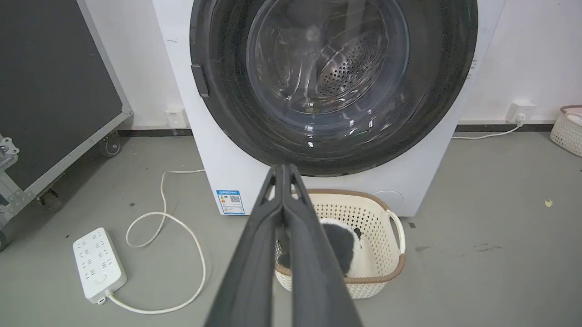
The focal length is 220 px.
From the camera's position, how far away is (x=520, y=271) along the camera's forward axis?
54.8cm

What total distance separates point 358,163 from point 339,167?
1.70 inches

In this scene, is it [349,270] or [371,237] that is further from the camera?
[371,237]

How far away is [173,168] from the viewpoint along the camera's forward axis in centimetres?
98.4

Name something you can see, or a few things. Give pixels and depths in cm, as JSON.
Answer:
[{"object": "drum", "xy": [349, 68], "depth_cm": 46.3}]

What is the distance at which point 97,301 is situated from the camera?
1.782ft

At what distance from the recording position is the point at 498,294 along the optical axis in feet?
1.674

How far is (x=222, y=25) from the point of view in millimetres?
381

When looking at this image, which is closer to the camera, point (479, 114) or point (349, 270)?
point (349, 270)

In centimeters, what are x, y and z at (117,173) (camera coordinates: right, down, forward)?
(-77.9, 6.9, 98.9)

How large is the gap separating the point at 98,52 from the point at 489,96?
5.717 ft

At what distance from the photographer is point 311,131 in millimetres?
520

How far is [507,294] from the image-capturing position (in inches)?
20.06

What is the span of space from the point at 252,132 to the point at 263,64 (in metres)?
0.142

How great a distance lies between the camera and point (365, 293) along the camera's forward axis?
1.582 feet

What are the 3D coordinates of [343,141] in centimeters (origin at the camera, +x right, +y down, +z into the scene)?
(11.9, -3.5, 48.7)

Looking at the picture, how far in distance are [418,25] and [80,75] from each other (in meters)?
1.158

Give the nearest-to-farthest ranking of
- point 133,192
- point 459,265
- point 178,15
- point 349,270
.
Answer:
point 178,15 → point 349,270 → point 459,265 → point 133,192
